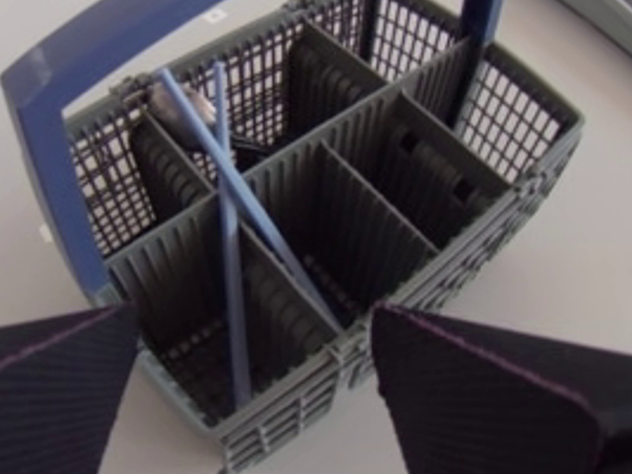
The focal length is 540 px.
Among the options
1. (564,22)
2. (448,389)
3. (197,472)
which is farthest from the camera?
(564,22)

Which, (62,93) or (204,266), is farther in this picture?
(204,266)

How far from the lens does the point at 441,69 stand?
0.25m

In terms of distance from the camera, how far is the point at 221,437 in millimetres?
158

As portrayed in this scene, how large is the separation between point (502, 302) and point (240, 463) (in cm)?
18.7

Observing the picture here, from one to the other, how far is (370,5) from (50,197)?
23.0cm

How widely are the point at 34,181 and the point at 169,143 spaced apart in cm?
9.9

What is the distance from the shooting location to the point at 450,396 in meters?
0.08

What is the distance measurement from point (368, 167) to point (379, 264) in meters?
0.06

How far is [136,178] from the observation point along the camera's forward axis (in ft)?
0.83

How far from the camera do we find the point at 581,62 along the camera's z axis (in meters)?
0.43

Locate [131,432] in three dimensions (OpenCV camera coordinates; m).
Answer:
(-0.094, 0.106, 0.260)

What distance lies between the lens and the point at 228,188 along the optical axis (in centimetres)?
19.1

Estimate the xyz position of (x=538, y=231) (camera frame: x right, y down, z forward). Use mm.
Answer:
(149, -1, 338)

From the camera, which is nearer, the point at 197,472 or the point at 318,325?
the point at 318,325

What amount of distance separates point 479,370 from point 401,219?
0.14 m

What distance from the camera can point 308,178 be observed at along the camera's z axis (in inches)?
9.22

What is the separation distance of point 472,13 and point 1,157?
33.0cm

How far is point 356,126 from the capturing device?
23.4cm

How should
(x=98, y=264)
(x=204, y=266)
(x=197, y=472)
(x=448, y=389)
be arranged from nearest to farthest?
(x=448, y=389) → (x=98, y=264) → (x=204, y=266) → (x=197, y=472)

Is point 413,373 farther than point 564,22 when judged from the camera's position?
No

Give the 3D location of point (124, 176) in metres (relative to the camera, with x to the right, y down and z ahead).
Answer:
(-0.093, -0.029, 0.249)

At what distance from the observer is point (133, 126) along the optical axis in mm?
228
